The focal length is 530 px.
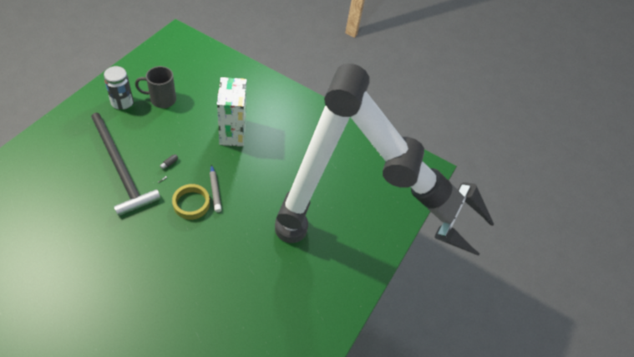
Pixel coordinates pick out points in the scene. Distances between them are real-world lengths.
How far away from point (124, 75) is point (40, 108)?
121.7 centimetres

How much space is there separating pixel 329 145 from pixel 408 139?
0.153 metres

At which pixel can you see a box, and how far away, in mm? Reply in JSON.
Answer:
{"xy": [231, 111], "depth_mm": 1361}

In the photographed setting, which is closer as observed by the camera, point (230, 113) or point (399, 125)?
point (230, 113)

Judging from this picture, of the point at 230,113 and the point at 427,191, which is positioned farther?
the point at 230,113

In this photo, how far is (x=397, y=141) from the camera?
0.925 m

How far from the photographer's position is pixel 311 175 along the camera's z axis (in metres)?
1.095

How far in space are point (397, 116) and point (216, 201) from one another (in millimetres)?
1471

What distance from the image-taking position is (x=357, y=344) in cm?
192.7

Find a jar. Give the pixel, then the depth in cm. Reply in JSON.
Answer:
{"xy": [119, 88], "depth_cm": 143.3}

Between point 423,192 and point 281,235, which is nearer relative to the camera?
point 423,192

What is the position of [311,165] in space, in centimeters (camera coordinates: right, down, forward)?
(-1.2, -2.6, 107.1)

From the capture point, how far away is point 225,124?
4.596ft

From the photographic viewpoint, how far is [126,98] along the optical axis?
4.842 feet

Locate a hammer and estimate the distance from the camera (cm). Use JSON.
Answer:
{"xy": [123, 172], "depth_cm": 135.2}

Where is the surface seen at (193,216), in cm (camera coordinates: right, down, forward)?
(-30.9, 9.4, 131.3)

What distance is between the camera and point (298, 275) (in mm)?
1270

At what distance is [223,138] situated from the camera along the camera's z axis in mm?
1449

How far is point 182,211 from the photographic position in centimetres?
130.7

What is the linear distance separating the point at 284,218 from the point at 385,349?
92.3 centimetres
